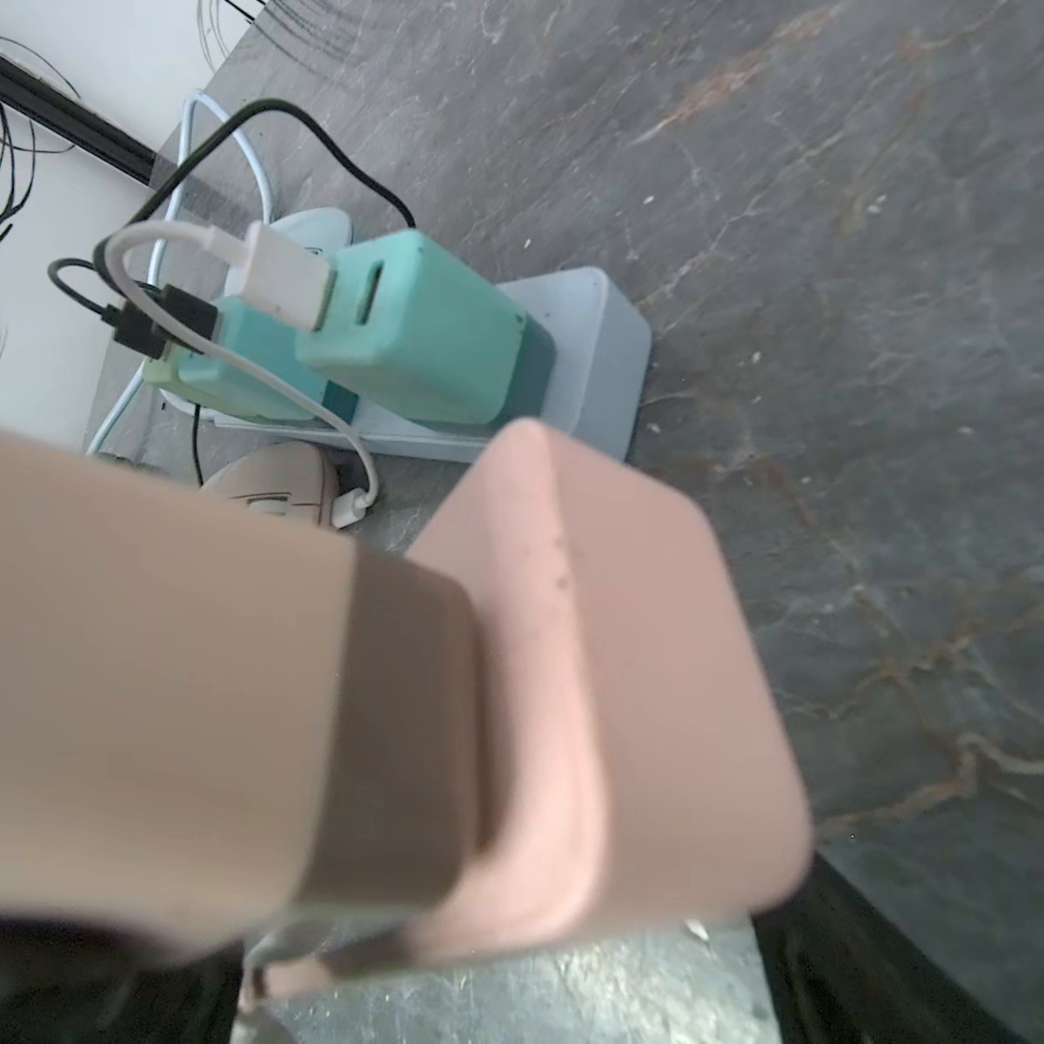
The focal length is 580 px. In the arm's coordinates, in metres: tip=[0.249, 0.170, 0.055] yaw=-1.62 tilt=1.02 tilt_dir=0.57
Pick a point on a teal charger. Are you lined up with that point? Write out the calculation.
Teal charger: pixel (422, 338)
Spot straight below the gripper: (661, 818)
Gap right in the image ≈ -0.007 m
Gap up in the image ≈ 0.085 m
Image right, in the arm's axes = (cos(yaw), sin(yaw)) = (cos(-1.62), sin(-1.62)) = (-0.049, -0.999)
Image up, in the arm's axes = (-sin(yaw), cos(yaw)) = (0.999, -0.049)
Move = gap right * image right + gap up * image up = -0.007 * (-0.049, -0.999) + 0.085 * (0.999, -0.049) = (0.085, 0.003) m
Target = tip + move = (0.249, 0.170) + (0.085, 0.003) = (0.334, 0.173) m
Distance to move = sqrt(0.085^2 + 0.003^2) = 0.085 m
Lined up (within 0.02 m)? 0.085 >= 0.02, so no
